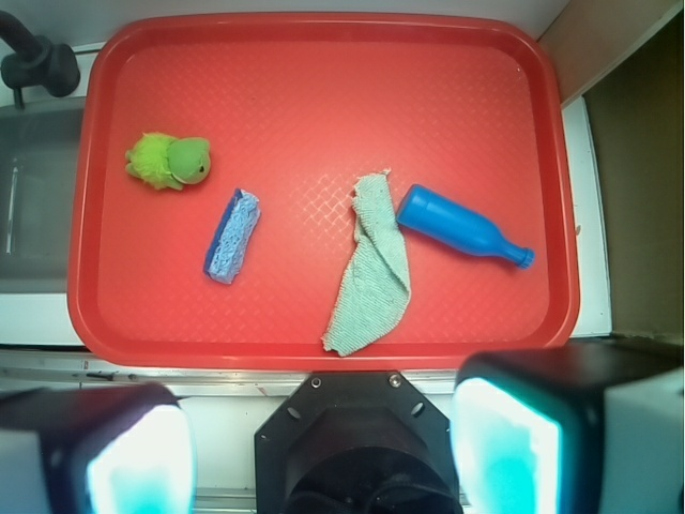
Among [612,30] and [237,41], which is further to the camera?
[237,41]

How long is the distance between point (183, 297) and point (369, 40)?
0.898 ft

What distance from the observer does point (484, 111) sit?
300mm

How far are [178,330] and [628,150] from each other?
15.59 inches

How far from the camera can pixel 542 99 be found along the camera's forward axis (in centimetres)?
29.5

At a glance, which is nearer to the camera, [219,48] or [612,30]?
[612,30]

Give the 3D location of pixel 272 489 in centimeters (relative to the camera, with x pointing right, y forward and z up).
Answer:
(-3.9, 25.5, -16.9)

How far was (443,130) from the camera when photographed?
0.978 ft

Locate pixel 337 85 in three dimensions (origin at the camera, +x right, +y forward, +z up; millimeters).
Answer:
(11, 300, 153)

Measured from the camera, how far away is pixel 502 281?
288 millimetres

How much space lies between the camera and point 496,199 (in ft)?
0.964

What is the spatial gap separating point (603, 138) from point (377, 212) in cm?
21.6

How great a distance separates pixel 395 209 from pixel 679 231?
208 mm

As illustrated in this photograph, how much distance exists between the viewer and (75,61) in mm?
297

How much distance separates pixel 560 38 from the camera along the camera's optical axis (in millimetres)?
279

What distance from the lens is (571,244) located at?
279 millimetres

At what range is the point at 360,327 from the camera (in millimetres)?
274

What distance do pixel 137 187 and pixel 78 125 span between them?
8.9cm

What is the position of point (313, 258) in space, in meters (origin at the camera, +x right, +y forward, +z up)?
(-0.010, 0.288, 0.003)

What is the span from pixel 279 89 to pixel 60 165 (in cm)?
20.8
